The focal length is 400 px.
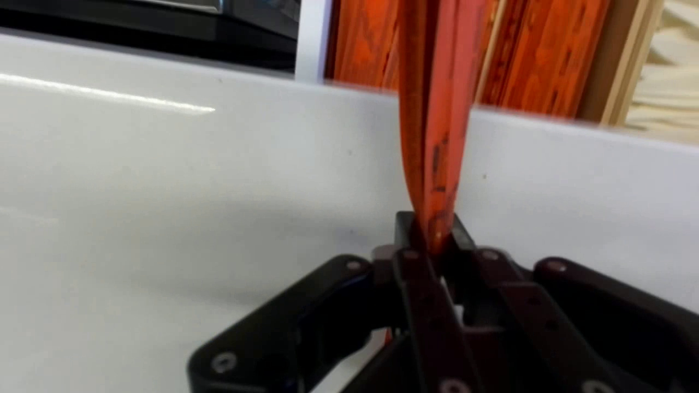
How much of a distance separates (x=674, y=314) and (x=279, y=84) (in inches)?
6.25

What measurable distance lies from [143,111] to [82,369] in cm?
15.9

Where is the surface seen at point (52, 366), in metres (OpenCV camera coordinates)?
(-0.173, 0.097, 0.231)

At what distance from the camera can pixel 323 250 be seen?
0.668 ft

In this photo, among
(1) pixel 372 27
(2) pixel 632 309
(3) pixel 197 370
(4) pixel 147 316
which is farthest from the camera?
(1) pixel 372 27

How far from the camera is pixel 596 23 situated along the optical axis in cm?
26.1

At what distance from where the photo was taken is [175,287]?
0.212 meters

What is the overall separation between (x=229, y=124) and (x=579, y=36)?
0.234 m

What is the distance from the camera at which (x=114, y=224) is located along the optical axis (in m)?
0.201

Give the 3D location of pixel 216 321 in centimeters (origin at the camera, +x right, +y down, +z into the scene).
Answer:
(-7.4, 6.7, 21.9)

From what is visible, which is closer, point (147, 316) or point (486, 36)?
point (147, 316)

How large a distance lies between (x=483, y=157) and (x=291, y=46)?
18.0 cm

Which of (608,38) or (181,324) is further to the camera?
(608,38)

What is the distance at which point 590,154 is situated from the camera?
18.4cm

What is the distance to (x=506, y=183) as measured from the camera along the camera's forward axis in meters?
0.190

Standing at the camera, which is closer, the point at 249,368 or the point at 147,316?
the point at 249,368

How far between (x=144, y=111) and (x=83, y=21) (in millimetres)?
104

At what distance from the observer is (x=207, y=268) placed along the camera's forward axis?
0.208 m

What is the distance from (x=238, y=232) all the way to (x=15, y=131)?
0.364 ft

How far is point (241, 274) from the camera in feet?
0.686

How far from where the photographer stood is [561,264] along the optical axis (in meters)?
0.120

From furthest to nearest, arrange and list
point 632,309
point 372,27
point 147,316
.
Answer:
point 372,27 > point 147,316 > point 632,309

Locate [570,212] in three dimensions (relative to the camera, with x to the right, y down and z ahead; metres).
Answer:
(0.105, 0.007, 0.194)
